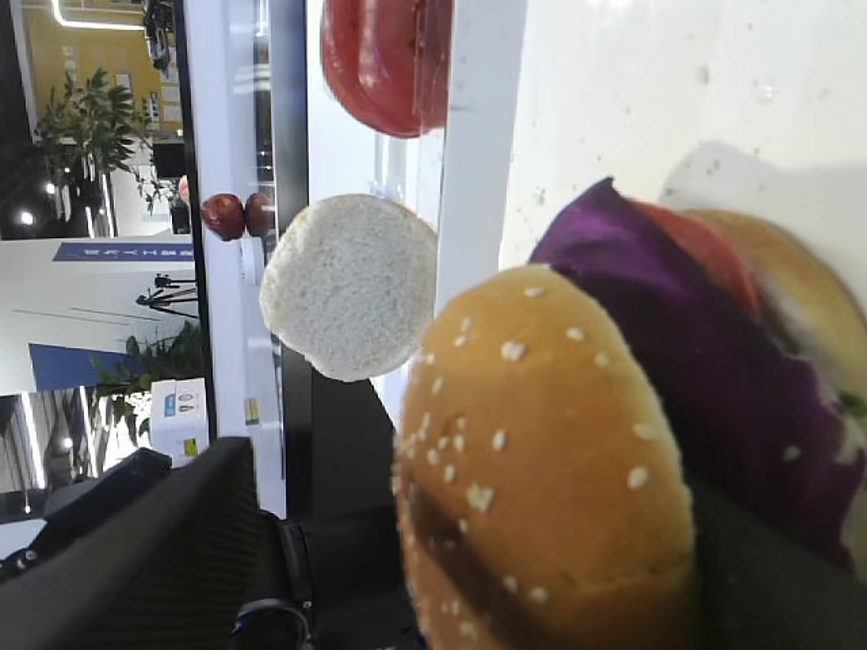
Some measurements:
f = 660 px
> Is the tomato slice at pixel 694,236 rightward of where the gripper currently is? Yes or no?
yes
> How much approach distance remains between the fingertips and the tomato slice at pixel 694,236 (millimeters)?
27mm
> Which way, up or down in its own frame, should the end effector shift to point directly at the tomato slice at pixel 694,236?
up
